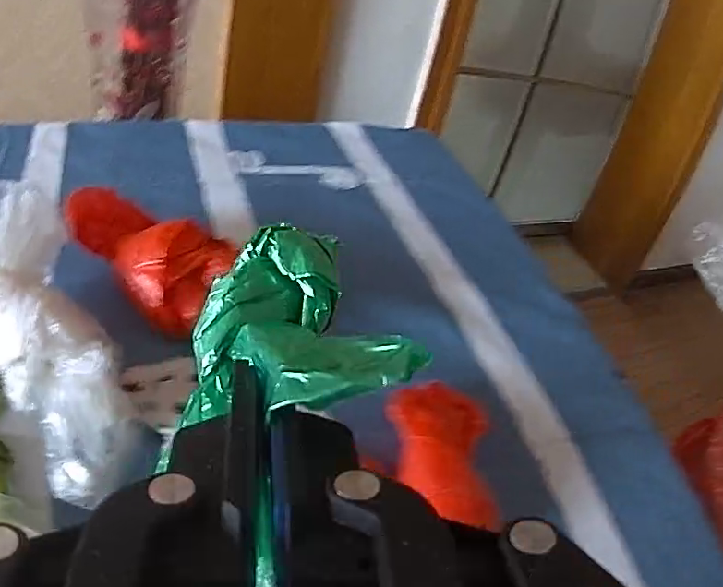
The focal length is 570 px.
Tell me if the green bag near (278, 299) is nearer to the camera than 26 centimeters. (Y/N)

Y

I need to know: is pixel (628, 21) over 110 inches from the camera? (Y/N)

N

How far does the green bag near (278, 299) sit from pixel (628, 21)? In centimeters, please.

about 167.4 centimeters

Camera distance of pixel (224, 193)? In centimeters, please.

about 38.9 centimeters

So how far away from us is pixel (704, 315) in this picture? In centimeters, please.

about 184.5 centimeters

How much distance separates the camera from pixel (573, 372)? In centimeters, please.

about 34.3 centimeters

